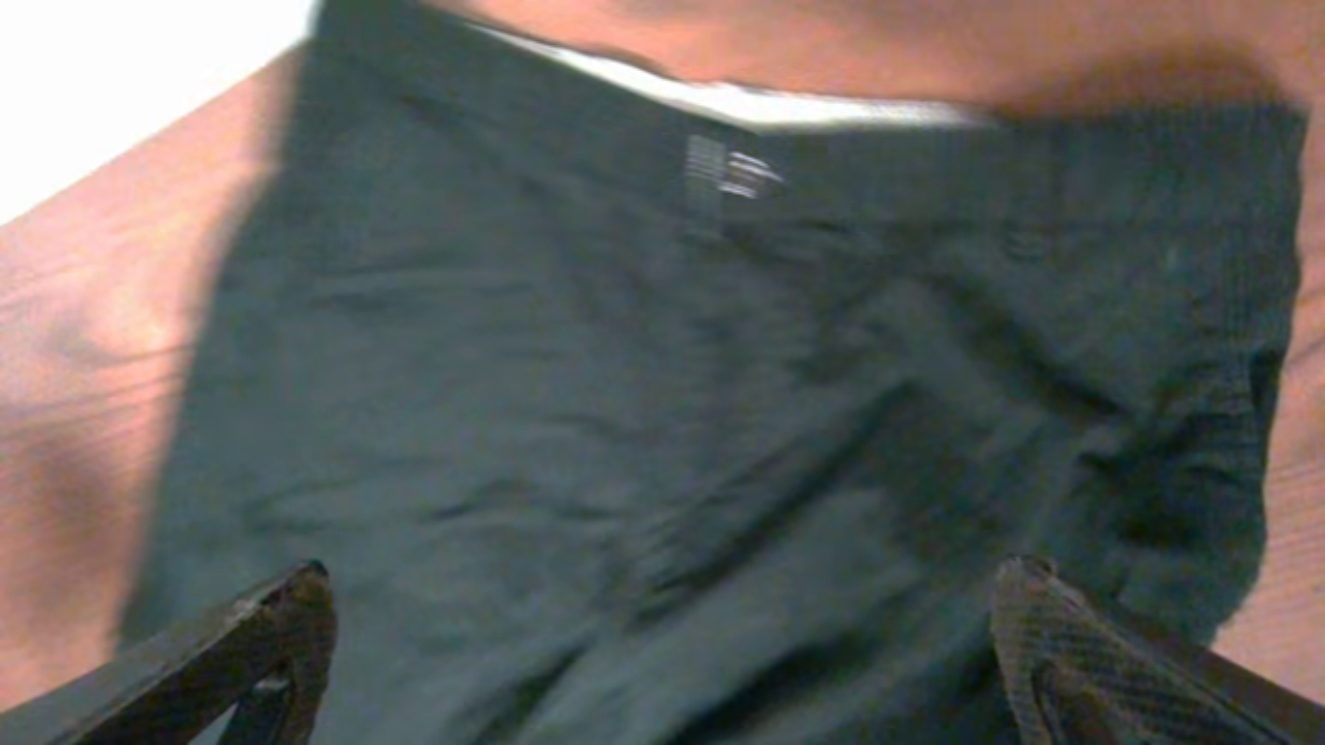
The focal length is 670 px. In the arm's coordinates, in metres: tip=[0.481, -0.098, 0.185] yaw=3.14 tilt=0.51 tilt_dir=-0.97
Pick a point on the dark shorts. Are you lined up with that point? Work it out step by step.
Dark shorts: pixel (665, 379)
Going straight down, the gripper lands at: (803, 444)
Gap right in the image: about -0.062 m
Gap up in the image: about 0.027 m
Image right, in the arm's axes = (cos(yaw), sin(yaw)) = (cos(3.14), sin(3.14)) = (-1.000, 0.002)
Image up, in the arm's axes = (-sin(yaw), cos(yaw)) = (-0.002, -1.000)
Move = gap right * image right + gap up * image up = -0.062 * (-1.000, 0.002) + 0.027 * (-0.002, -1.000) = (0.062, -0.027) m
New position = tip + move = (0.481, -0.098) + (0.062, -0.027) = (0.543, -0.125) m
Length of the move = sqrt(0.062^2 + (-0.027)^2) = 0.068 m
Lined up (within 0.02 m)? 0.068 >= 0.02, so no
